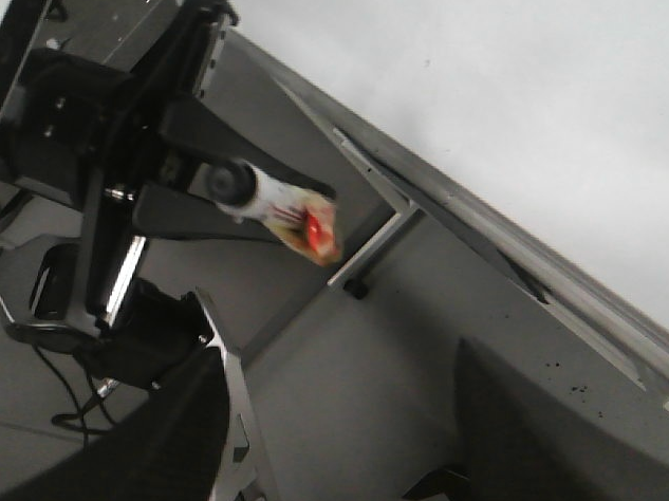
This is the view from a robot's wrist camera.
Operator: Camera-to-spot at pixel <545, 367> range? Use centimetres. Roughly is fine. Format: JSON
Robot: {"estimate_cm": 107}
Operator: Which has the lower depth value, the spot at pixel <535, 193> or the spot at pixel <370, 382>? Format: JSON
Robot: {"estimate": "spot at pixel <535, 193>"}
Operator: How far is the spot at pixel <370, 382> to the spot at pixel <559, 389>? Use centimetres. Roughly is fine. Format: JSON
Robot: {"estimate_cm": 45}
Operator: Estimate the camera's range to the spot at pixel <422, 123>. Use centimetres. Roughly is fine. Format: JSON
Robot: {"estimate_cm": 34}
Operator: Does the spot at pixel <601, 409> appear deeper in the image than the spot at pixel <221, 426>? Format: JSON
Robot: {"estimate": true}
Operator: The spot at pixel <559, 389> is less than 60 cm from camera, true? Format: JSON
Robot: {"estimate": false}
